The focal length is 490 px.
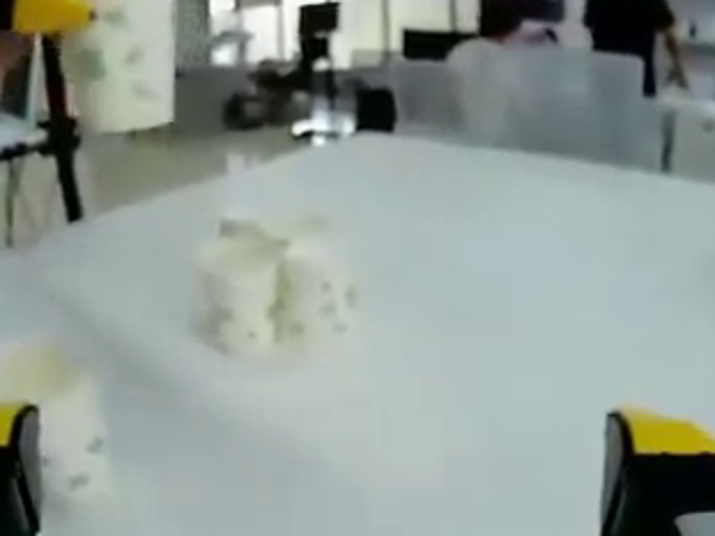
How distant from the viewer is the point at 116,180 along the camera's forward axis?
3.693 meters

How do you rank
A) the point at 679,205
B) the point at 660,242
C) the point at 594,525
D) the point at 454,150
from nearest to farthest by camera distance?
1. the point at 594,525
2. the point at 660,242
3. the point at 679,205
4. the point at 454,150

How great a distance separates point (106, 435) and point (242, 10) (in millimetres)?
5734

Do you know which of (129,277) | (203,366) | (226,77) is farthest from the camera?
(226,77)

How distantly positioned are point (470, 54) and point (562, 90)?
10.25 inches

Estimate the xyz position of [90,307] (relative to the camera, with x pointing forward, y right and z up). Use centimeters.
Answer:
(45.4, -27.5, -4.8)

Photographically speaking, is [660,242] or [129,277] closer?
[129,277]

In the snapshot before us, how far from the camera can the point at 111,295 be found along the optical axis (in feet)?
1.569

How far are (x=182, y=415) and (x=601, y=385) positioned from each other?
317 millimetres

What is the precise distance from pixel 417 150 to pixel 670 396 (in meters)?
0.886

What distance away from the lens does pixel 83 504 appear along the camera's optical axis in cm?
23.9

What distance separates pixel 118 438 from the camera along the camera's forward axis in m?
0.297

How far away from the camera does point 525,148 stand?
3.631 feet

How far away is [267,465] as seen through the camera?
28.9 centimetres

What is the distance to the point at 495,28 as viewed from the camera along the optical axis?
8.747ft

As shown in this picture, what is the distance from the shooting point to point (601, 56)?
95.8 centimetres

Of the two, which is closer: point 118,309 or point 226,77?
point 118,309

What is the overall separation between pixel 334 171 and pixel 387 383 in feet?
2.082

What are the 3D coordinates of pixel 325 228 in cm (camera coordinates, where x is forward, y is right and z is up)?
(43.9, -2.9, 3.5)

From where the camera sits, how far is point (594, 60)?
3.179 ft

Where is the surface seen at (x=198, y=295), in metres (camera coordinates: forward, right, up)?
(0.490, -0.164, -0.031)

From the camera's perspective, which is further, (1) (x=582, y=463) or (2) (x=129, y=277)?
(2) (x=129, y=277)

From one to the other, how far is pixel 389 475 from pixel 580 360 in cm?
19.7
